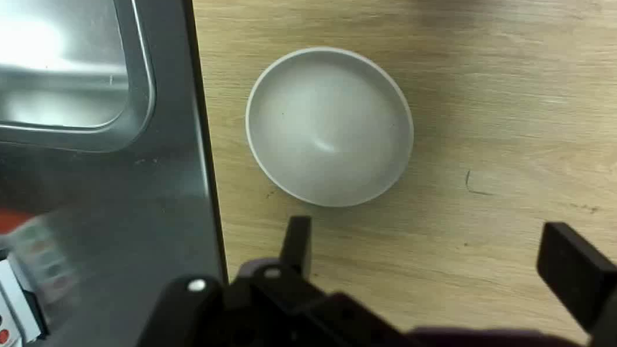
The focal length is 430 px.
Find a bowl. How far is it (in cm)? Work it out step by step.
Location: (329, 126)
Edge pixels: (329, 47), (329, 206)
Span in pixels = 206 - 47 = 159 px
Real span ≈ 14.1 cm
Distance = focal length × real span / span in pixels = 430 × 14.1 / 159 = 38.1 cm
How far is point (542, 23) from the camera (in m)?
0.351
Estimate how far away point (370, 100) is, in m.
0.401
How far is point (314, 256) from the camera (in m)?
0.526
